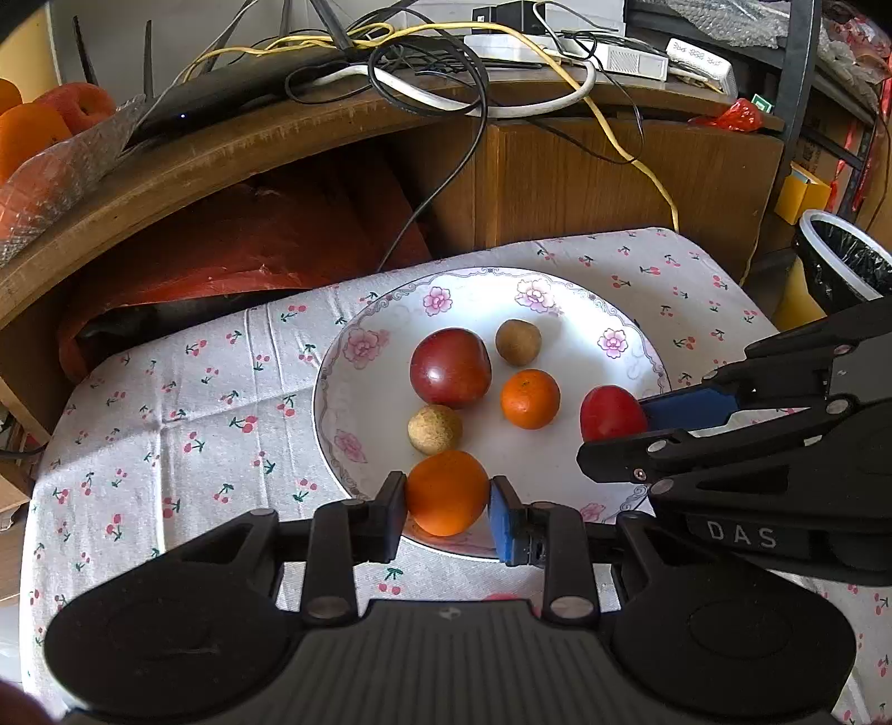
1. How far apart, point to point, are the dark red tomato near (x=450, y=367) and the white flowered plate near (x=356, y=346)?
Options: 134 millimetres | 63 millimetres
63 millimetres
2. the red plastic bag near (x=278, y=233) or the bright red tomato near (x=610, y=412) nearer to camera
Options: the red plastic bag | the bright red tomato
the bright red tomato
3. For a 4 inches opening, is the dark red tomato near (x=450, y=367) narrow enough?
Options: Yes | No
Yes
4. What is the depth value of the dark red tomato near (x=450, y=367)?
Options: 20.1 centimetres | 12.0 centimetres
20.1 centimetres
